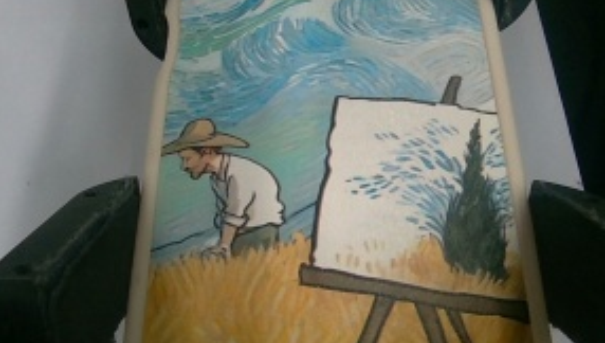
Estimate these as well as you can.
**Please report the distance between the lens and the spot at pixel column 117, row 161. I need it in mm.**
216mm, roughly.

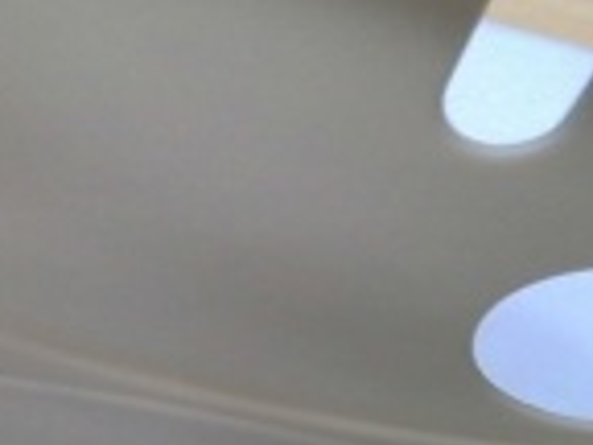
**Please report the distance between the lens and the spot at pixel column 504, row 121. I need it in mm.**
320mm, roughly.

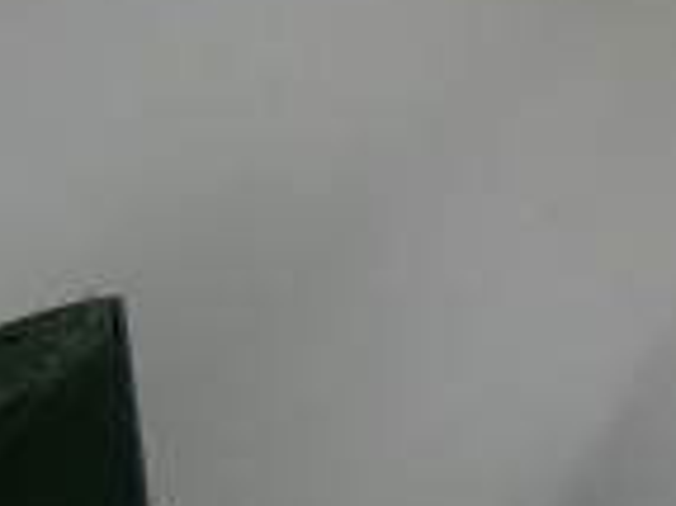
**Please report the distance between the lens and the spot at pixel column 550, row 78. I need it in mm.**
224mm, roughly.

